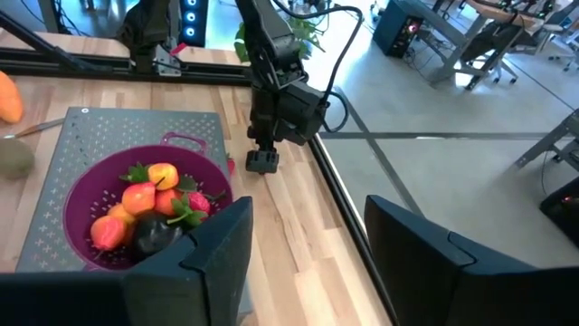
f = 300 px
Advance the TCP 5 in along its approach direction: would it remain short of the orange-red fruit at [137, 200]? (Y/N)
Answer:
Y
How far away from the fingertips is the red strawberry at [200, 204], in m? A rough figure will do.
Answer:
about 0.21 m
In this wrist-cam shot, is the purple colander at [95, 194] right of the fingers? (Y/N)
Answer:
N
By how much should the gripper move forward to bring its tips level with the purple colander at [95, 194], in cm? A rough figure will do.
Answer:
about 17 cm
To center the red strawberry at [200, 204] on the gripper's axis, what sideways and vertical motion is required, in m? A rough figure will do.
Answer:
0.10 m left, 0.09 m down
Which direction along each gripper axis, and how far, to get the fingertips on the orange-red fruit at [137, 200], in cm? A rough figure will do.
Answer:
16 cm left, 8 cm down, 16 cm forward
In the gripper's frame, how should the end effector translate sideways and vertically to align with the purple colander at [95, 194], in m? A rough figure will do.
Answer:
0.21 m left, 0.08 m down
